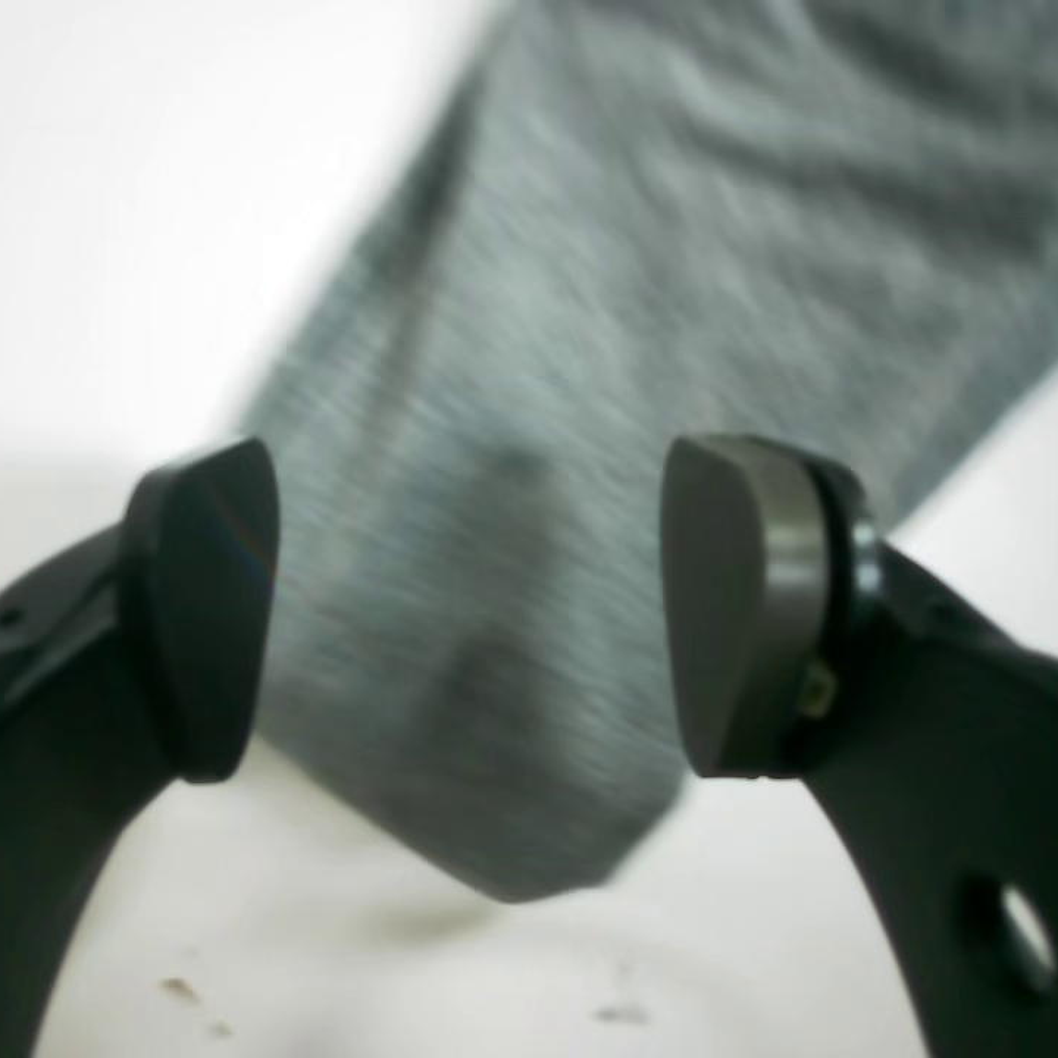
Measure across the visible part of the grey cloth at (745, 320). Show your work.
True size ≈ 15.8 cm
Opposite edges: (468, 74), (932, 486)
Size in pixels = √((932 − 468)² + (486 − 74)²) = 621 px
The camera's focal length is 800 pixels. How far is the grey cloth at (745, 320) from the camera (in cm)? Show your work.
Depth = focal length × true size / size in pixels = 800 × 15.8 / 621 = 20.4 cm
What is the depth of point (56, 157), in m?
0.219
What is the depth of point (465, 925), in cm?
22.1
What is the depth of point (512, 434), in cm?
20.6
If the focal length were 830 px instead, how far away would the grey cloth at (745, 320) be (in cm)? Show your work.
Depth = focal length × true size / size in pixels = 830 × 15.8 / 621 = 21.1 cm
